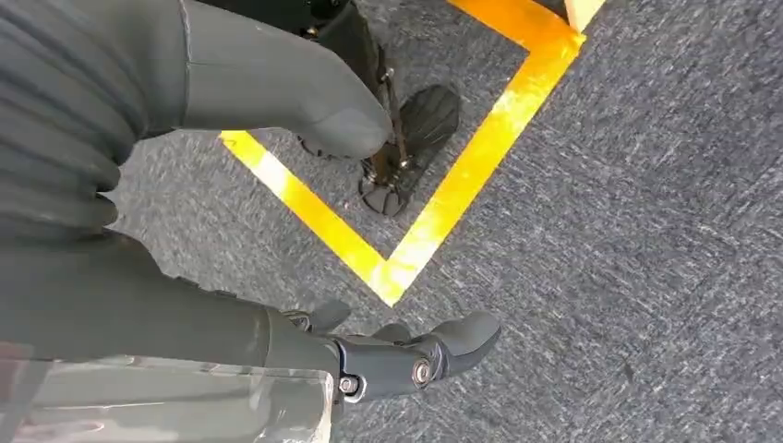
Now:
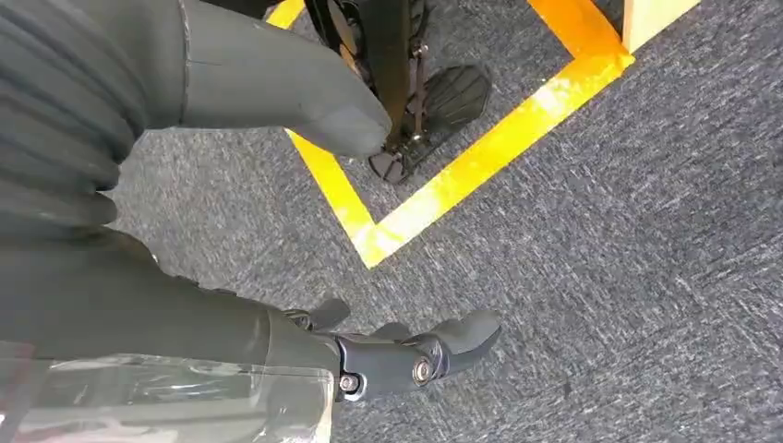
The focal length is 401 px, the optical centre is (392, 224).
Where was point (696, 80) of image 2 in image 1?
[650, 38]
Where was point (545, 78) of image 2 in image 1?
[509, 77]
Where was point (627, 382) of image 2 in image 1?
[687, 346]
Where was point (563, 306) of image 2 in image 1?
[596, 287]
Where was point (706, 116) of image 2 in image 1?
[671, 67]
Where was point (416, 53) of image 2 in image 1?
[384, 78]
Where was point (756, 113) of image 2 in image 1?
[716, 50]
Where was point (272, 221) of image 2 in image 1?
[284, 287]
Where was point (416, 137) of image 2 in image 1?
[404, 164]
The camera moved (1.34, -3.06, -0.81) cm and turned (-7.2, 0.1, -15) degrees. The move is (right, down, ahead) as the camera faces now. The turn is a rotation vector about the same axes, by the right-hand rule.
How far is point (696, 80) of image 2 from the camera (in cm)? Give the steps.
Same point in image 1: (650, 38)
Lens distortion: small
Corrected for the turn = (650, 38) rotated by (7.2, -0.1, 15) degrees = (712, 53)
Shift in y = 53 - 80 = -27 px
Pixels from centre = 53 - 224 = -171 px
Depth = (focal length × move down - pixels from centre × move ahead) / shift = (401 × (-3.06) - (-171) × (-0.81)) / (-27) = (-1227.06 - 138.51) / (-27) = -1365.57 / (-27) = 50.6 cm
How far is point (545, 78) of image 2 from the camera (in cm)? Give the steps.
Same point in image 1: (509, 77)
Lens distortion: small
Corrected for the turn = (509, 77) rotated by (7.2, -0.1, 15) degrees = (557, 55)
Shift in y = 55 - 78 = -23 px
Pixels from centre = 55 - 224 = -169 px
Depth = (focal length × move down - pixels from centre × move ahead) / shift = (401 × (-3.06) - (-169) × (-0.81)) / (-23) = (-1227.06 - 136.89) / (-23) = -1363.95 / (-23) = 59.3 cm
